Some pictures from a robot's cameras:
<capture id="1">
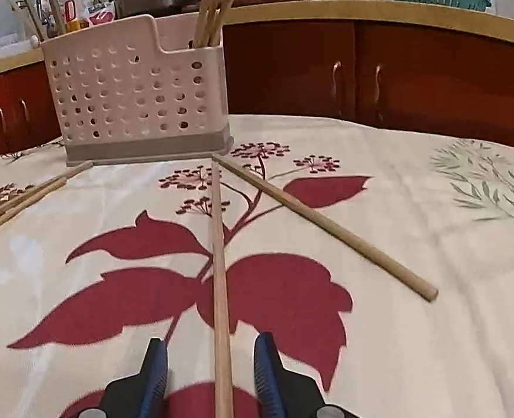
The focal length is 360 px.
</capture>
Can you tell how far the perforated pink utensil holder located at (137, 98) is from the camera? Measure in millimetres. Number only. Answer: 321
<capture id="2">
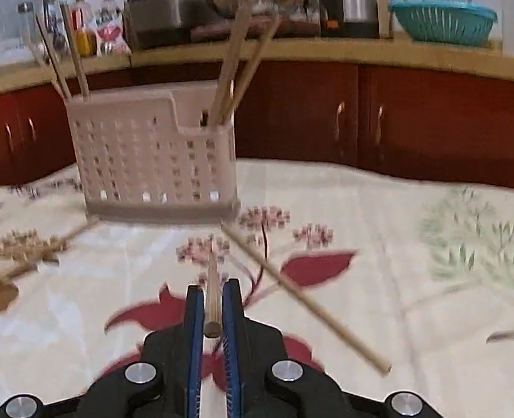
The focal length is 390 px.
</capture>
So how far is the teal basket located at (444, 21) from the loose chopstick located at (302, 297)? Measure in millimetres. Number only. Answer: 800
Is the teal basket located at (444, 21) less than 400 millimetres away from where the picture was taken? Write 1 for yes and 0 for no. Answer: 0
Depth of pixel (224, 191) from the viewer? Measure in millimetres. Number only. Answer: 408
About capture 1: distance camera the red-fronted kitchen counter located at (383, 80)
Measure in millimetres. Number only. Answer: 600
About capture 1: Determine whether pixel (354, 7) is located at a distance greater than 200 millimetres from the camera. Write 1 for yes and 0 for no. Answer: 1
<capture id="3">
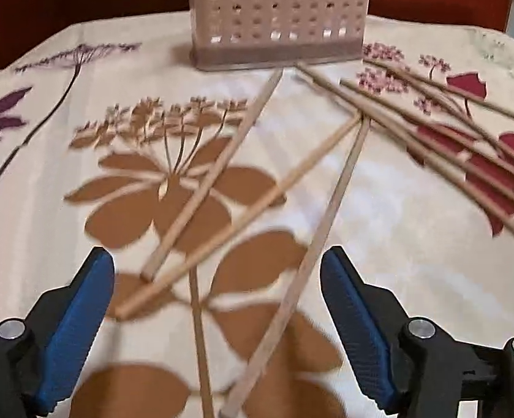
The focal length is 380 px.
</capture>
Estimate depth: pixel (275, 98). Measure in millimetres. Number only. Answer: 304
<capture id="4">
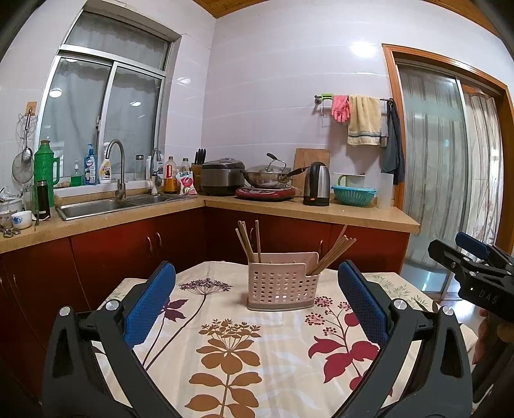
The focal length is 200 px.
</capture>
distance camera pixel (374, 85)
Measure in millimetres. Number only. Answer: 1056
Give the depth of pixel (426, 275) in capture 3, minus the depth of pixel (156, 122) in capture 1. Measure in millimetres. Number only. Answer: -151
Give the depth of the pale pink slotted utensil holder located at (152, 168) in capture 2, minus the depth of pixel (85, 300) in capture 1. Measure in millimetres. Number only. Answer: 233
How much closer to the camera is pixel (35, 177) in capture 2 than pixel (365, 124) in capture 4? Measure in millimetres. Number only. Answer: 170
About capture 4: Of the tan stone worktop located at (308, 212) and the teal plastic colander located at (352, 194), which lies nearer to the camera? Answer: tan stone worktop
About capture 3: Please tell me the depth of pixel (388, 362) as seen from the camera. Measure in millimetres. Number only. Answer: 74
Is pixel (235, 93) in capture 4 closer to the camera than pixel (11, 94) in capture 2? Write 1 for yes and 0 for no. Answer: 0
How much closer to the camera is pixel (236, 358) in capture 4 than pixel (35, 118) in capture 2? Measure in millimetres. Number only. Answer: 543
